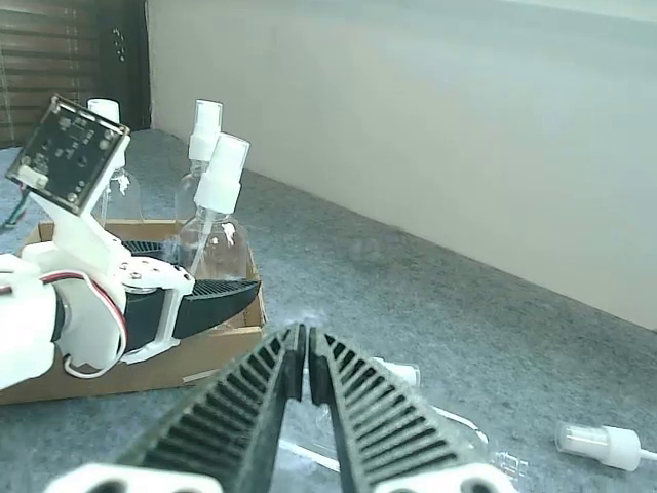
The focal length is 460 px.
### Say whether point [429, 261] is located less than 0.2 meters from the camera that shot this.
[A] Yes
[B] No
B

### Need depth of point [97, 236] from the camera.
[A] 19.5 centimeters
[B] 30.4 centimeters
A

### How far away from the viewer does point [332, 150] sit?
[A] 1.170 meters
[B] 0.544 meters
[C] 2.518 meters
B

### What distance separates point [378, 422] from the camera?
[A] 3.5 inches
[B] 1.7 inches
A

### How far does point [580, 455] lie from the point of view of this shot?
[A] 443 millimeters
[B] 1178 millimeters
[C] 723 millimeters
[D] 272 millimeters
D

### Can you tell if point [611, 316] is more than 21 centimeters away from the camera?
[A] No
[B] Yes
B

